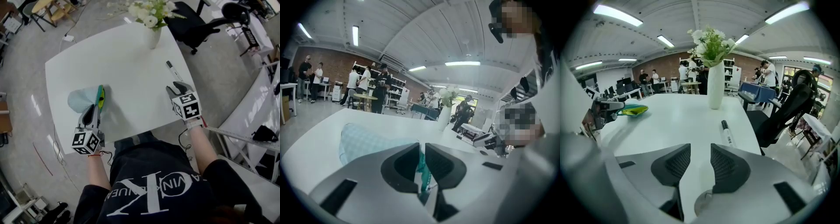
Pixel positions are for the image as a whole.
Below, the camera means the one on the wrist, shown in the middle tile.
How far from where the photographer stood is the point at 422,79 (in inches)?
196.54

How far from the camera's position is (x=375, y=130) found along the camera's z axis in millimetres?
237

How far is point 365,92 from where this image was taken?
1.329 meters

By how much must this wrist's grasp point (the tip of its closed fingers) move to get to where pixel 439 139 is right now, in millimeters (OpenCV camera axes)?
(85, 92, 213)

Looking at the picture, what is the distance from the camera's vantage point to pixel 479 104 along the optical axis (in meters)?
3.970

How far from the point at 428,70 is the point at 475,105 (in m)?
4.205

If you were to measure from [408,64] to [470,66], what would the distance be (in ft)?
10.627

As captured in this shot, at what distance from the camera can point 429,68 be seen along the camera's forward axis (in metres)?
3.328

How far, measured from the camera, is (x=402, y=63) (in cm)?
329.0

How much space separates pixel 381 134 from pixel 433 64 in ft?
11.362

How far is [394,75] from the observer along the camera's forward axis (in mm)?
3777

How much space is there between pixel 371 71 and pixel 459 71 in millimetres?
4305

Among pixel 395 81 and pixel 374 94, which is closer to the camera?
pixel 374 94

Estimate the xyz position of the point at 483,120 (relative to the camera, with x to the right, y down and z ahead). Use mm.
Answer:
(4388, 623, 3689)

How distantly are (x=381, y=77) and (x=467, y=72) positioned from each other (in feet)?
11.614

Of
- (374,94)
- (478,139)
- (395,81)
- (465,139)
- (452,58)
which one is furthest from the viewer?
(395,81)

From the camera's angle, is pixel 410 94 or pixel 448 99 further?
pixel 410 94

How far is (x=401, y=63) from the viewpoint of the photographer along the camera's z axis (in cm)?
324.8

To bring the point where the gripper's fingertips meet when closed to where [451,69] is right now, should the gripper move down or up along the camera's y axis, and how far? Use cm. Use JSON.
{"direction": "up", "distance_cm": 214.6}

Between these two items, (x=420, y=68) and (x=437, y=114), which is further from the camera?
(x=420, y=68)

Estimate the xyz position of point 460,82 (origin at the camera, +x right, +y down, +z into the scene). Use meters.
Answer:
(2.496, -1.890, 3.698)

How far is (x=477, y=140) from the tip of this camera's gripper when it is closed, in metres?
0.324

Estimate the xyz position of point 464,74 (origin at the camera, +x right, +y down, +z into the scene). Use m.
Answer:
(2.128, -1.897, 2.731)

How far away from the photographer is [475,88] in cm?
351.5

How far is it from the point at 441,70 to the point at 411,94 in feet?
8.727

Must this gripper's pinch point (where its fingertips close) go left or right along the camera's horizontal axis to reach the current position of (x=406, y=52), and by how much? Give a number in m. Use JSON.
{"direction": "left", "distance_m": 0.687}

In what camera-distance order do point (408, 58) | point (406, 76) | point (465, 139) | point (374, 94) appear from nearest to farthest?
1. point (465, 139)
2. point (374, 94)
3. point (408, 58)
4. point (406, 76)
